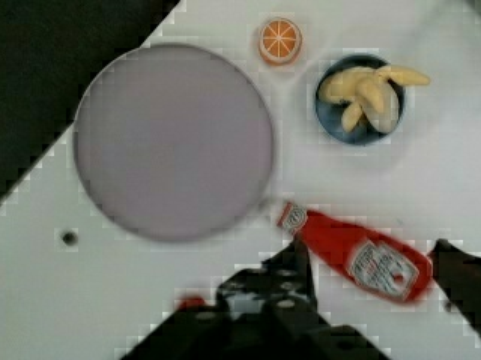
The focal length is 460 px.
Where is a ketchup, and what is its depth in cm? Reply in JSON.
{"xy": [388, 269], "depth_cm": 51.3}
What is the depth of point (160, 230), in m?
0.555
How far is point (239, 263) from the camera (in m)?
0.592
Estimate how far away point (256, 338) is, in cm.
10.5
